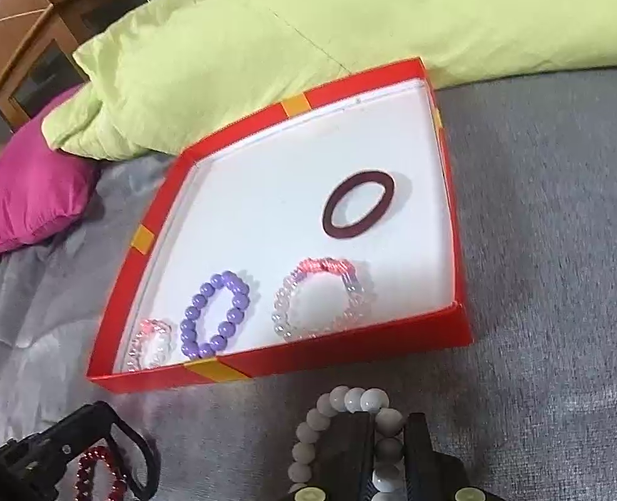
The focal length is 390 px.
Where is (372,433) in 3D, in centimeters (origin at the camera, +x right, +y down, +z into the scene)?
(1.8, 5.4, 10.3)

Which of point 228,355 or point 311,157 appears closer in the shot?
point 228,355

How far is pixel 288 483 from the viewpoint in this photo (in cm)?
14.8

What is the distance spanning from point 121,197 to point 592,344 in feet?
2.008

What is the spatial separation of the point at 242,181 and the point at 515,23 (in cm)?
27.5

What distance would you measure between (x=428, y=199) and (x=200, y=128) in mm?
301

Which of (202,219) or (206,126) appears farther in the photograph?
(206,126)

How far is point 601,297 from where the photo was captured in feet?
0.433

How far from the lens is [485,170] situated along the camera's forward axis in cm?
21.5

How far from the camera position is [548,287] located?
148mm

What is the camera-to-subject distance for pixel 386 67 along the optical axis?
31.5cm

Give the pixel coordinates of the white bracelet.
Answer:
(352, 401)

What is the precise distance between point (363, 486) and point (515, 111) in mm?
272

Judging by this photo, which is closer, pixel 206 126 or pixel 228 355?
pixel 228 355

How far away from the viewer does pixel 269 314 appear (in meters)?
0.215

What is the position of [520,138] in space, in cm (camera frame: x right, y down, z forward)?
(13.6, -8.1, 22.2)

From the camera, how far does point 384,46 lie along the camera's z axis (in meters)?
0.316

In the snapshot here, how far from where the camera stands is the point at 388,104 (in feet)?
1.035
